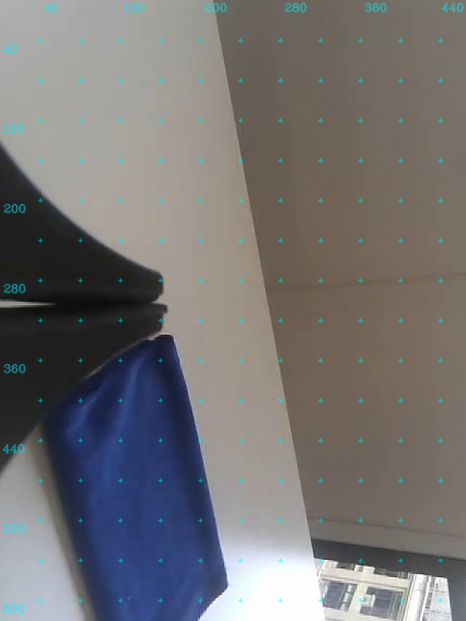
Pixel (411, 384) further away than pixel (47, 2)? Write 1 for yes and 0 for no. 1
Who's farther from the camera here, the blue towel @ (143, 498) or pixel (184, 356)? pixel (184, 356)
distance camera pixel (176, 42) 636 mm
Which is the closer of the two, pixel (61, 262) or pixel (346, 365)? pixel (61, 262)
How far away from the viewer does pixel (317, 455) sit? 1117 mm
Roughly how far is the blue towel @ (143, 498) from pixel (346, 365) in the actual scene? 587 mm
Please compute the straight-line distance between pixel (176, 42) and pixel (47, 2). 207 mm
